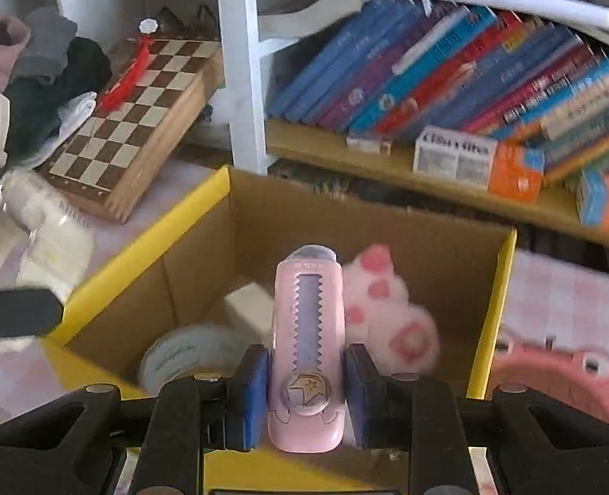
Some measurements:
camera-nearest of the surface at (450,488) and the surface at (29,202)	the surface at (450,488)
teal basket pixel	not in this picture
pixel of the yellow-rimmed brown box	(497,301)
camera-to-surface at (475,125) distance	53 cm
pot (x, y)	can't see any pot
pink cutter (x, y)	(306,361)
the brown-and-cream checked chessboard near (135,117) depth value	56 cm
